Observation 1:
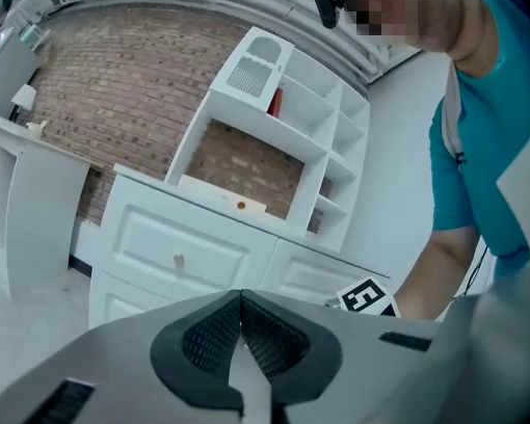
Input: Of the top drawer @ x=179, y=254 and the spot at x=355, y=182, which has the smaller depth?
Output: The top drawer @ x=179, y=254.
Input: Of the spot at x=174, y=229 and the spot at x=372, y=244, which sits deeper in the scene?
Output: The spot at x=372, y=244.
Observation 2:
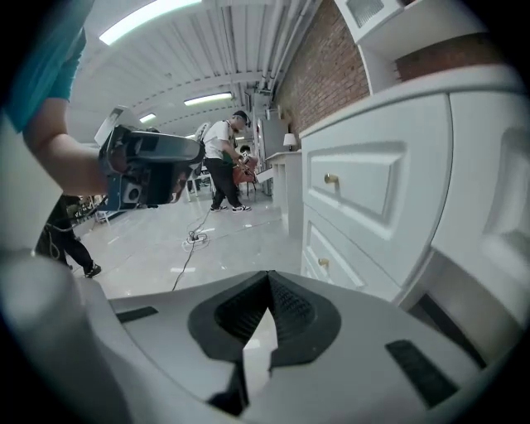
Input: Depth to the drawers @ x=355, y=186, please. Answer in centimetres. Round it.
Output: 18 centimetres.
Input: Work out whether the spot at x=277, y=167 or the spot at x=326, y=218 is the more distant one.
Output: The spot at x=277, y=167.
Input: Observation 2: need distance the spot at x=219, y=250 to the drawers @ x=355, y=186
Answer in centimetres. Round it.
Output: 109 centimetres.
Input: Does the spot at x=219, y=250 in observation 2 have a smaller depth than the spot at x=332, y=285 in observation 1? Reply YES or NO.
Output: NO.
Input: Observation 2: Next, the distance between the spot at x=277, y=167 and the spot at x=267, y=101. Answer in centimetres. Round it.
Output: 275 centimetres.
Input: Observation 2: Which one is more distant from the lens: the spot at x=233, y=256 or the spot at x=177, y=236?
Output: The spot at x=177, y=236.
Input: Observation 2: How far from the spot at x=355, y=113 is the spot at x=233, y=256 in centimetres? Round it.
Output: 105 centimetres.
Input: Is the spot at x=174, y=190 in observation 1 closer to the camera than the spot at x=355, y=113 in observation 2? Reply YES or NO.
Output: NO.
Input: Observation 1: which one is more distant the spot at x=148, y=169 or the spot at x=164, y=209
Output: The spot at x=148, y=169.
